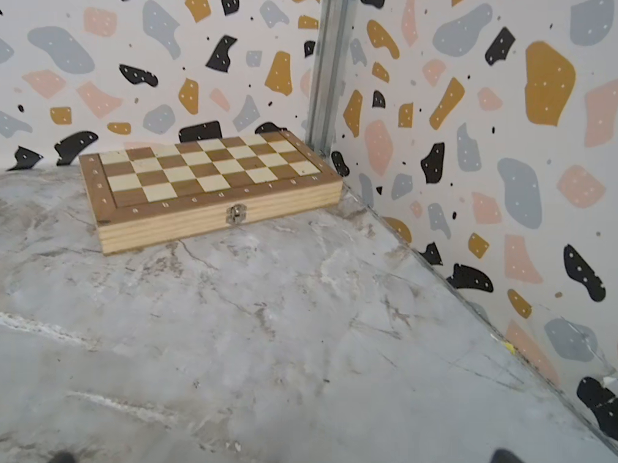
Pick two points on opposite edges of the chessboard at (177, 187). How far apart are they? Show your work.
Real size ≈ 23.5 cm
Edge pixels: (92, 205), (321, 158)
Size in pixels = sqrt((321 - 92)^2 + (205 - 158)^2) = 234 px
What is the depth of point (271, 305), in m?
0.319
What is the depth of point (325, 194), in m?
0.425
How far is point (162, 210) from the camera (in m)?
0.348
